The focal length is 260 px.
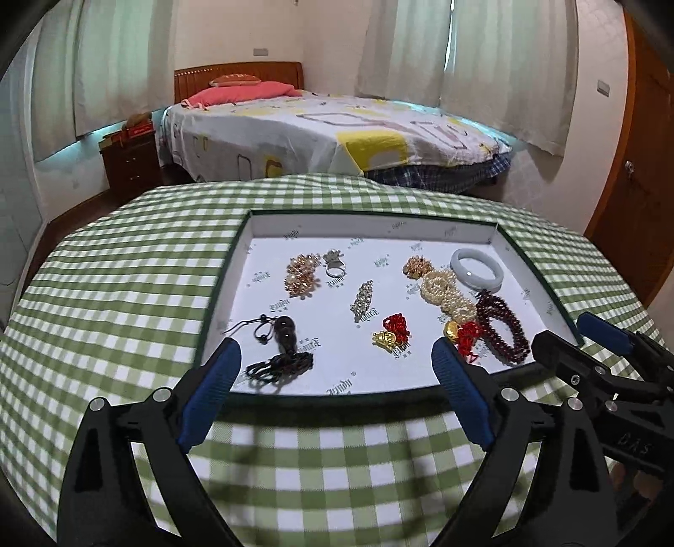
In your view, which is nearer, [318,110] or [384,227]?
[384,227]

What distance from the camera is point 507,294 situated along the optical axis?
25.2 cm

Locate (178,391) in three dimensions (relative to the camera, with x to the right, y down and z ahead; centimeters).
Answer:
(-5.4, 4.0, 6.8)

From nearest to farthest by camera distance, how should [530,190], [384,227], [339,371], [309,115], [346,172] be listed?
1. [339,371]
2. [384,227]
3. [346,172]
4. [309,115]
5. [530,190]

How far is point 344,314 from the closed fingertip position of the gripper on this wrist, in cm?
8.9

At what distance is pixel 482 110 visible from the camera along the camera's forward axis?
120.9cm

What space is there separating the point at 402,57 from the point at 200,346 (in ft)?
6.85

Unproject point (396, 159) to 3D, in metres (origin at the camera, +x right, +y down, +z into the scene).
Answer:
(0.142, -0.275, 0.583)

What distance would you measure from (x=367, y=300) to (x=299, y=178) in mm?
312

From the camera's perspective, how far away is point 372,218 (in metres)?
0.30

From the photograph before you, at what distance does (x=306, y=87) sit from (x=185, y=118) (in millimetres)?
1670

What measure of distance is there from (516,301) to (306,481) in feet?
0.89

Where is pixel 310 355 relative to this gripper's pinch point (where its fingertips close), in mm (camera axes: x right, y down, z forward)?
(-19, 26, 50)

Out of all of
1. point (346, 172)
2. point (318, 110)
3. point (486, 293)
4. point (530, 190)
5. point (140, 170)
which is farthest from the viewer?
point (140, 170)

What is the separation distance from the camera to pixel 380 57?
148.9cm

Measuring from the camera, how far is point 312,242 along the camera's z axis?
0.967 feet

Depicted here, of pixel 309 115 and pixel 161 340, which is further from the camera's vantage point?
pixel 309 115

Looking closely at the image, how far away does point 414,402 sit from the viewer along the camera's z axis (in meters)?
0.15

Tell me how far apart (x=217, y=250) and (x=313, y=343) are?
16.4 cm

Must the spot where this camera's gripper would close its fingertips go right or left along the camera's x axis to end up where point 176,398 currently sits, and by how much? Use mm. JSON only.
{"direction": "left", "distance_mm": 52}

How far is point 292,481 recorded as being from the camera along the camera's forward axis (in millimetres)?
116

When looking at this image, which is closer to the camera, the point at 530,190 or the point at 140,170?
the point at 530,190

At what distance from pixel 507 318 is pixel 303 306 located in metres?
0.20

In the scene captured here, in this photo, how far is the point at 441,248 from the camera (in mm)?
308

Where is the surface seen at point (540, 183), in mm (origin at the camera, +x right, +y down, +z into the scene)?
(1295, -564, 1218)

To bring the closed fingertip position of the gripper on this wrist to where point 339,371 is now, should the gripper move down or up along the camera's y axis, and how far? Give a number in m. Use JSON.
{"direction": "down", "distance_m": 0.037}

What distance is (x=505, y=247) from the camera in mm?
295
